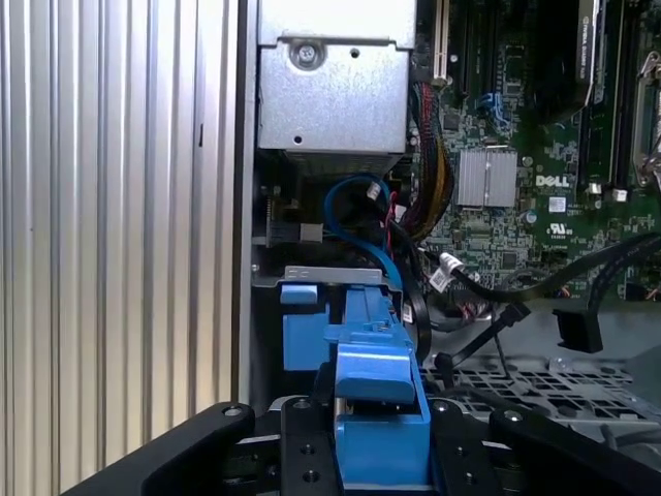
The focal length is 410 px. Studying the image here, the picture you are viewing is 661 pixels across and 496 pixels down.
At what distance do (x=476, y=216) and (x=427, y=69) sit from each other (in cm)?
11.7

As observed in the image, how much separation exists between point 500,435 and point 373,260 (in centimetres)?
13.6

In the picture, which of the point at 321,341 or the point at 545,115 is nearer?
the point at 321,341

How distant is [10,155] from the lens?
0.34 m

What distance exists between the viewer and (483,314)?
0.32 meters

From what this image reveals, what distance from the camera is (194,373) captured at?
1.133 ft

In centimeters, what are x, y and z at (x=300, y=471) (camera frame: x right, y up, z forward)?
(-0.6, -4.4, 8.2)

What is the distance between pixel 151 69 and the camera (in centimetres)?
33.2

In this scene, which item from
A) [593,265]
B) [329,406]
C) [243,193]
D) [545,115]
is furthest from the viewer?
[545,115]

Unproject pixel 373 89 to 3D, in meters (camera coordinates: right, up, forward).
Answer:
(0.018, 0.068, 0.171)

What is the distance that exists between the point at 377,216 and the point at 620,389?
0.23 meters

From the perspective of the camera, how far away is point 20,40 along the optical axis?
0.33 metres

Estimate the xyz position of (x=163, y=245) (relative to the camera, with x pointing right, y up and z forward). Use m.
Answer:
(-0.140, 0.006, 0.340)

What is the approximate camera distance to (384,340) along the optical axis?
12.9cm

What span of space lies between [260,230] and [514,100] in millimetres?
235

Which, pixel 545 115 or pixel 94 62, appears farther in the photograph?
pixel 94 62

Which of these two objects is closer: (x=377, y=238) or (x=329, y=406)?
(x=329, y=406)

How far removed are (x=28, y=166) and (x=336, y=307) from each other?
0.31m

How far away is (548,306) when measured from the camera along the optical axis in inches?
13.20

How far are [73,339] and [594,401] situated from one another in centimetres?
40.4

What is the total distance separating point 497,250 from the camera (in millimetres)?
320

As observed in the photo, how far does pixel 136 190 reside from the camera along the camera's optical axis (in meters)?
0.34

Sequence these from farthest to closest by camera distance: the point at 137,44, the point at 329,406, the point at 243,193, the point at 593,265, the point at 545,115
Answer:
1. the point at 137,44
2. the point at 545,115
3. the point at 593,265
4. the point at 243,193
5. the point at 329,406
